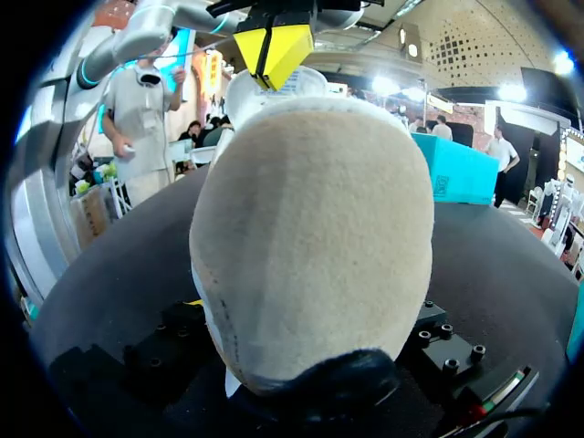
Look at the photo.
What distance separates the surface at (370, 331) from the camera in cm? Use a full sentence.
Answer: The surface at (370, 331) sits 4.3 centimeters from the camera.
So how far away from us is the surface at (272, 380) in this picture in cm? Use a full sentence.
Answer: The depth of the surface at (272, 380) is 3.9 centimeters.
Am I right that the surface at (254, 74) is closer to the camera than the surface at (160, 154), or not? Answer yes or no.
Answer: Yes
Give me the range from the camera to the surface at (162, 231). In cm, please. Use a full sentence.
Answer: From where the picture was taken, the surface at (162, 231) is about 22.5 centimeters away.
